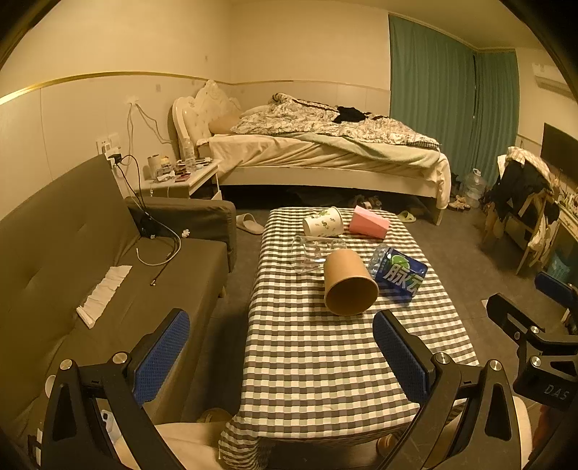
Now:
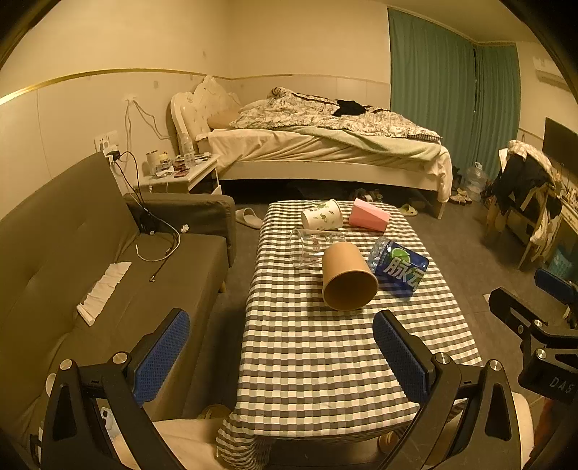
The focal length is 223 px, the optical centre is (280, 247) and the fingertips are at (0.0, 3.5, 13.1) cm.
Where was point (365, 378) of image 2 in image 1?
[366, 380]
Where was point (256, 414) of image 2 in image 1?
[260, 416]
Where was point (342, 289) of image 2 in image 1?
[343, 294]
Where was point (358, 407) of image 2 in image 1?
[359, 409]
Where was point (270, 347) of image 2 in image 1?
[273, 351]
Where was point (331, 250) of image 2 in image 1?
[332, 256]
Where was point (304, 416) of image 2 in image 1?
[307, 418]
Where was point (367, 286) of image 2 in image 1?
[367, 292]
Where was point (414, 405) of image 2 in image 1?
[413, 406]
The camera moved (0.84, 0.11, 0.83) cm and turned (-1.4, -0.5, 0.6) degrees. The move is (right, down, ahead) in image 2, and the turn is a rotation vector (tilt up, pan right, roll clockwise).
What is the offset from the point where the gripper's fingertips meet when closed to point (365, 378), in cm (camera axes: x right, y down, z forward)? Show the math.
In image 1: (366, 380)
Lens distortion: too large to triangulate
Estimated depth ≈ 24.8 cm
Right of the camera ≈ 11.5 cm
Down from the camera ≈ 17.6 cm
Offset = (right, down, depth) - fingertips = (11.5, 17.6, 24.8) - (0.0, 3.5, 13.1) = (11.5, 14.1, 11.7) cm
Between the fingers? no
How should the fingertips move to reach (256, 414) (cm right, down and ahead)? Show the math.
In image 1: (260, 416)
Lens distortion: too large to triangulate
Estimated depth ≈ 21.6 cm
Right of the camera ≈ -3.0 cm
Down from the camera ≈ 20.4 cm
Offset = (right, down, depth) - fingertips = (-3.0, 20.4, 21.6) - (0.0, 3.5, 13.1) = (-3.0, 16.9, 8.5) cm
Between the fingers? no
